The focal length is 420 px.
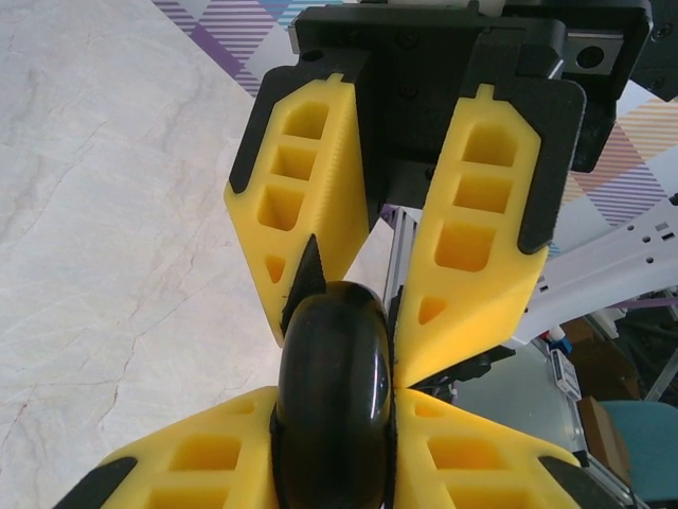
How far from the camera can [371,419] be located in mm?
65

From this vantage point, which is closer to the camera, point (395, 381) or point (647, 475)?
point (395, 381)

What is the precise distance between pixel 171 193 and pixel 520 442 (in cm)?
41.4

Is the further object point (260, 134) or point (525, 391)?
point (525, 391)

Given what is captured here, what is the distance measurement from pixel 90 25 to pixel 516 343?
569mm

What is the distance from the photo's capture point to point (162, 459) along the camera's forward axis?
0.060m

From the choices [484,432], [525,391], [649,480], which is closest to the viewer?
[484,432]

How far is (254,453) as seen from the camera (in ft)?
0.207

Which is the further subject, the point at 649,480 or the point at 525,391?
the point at 649,480

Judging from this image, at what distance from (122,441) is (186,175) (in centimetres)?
26.7

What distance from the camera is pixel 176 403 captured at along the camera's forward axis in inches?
12.80

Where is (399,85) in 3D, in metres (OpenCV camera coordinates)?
(0.020, -0.050, 0.121)

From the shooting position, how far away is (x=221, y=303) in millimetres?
398

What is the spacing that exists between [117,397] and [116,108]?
0.947 ft

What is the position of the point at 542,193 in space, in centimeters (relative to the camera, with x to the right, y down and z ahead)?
(4.2, -1.2, 8.2)

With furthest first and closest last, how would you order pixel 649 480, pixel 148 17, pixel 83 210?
1. pixel 649 480
2. pixel 148 17
3. pixel 83 210

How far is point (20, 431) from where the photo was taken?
0.831 feet

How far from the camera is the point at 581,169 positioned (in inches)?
4.87

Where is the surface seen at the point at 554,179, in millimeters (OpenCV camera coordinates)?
(44, -15, 82)

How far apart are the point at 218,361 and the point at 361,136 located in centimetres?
30.3

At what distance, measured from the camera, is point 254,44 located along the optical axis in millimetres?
629

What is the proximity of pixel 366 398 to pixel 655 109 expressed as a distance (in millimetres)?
718

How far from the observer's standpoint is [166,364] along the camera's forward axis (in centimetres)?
33.4
